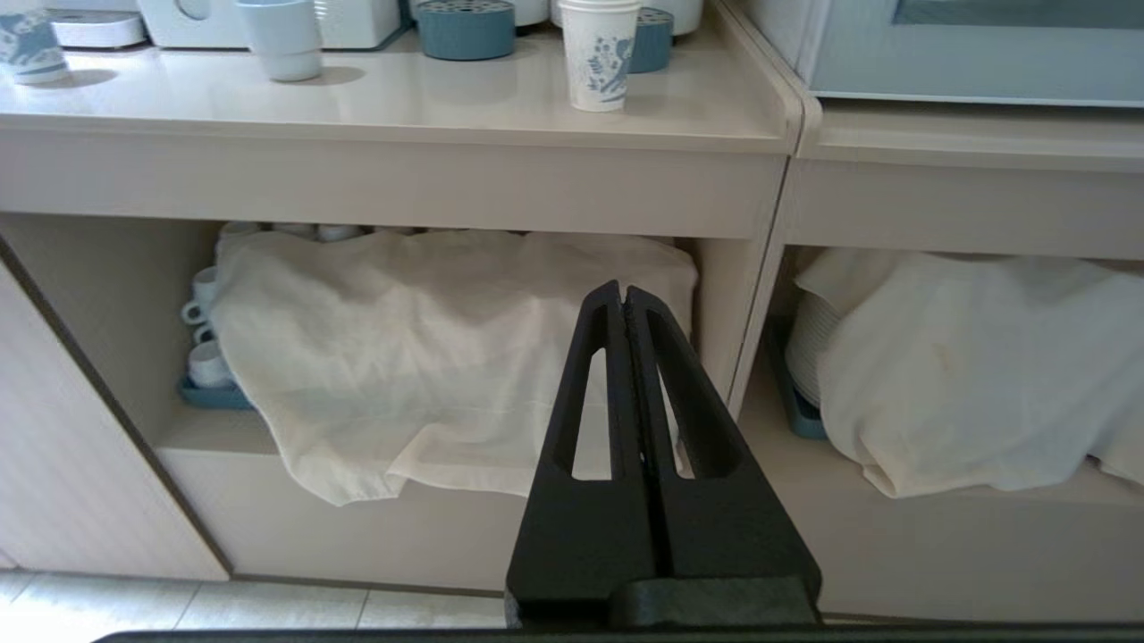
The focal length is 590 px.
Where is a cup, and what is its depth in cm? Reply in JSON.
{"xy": [283, 43], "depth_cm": 59.5}
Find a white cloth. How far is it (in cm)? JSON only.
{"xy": [395, 336], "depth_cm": 80.9}
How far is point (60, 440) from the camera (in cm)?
82.1
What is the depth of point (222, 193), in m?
0.573
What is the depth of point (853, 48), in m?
0.533
